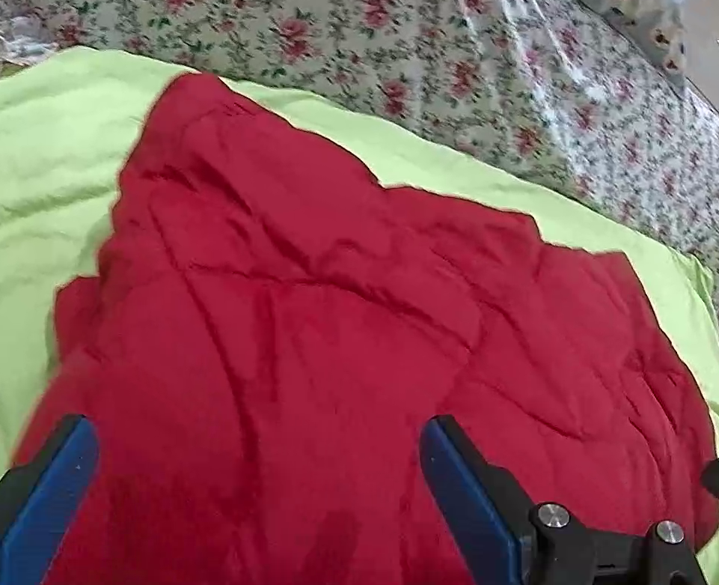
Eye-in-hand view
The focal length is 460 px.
- pixel (x=564, y=38) behind pixel (x=28, y=78) (depth) (m): 0.221
- less depth (pixel (x=327, y=285) vs pixel (x=313, y=333)): pixel (x=313, y=333)
- nearest to cam (pixel (x=647, y=307)|pixel (x=625, y=105)): pixel (x=647, y=307)
- pixel (x=500, y=504) camera range (m): 0.081
- dist pixel (x=625, y=105) to pixel (x=28, y=78) (m): 0.848
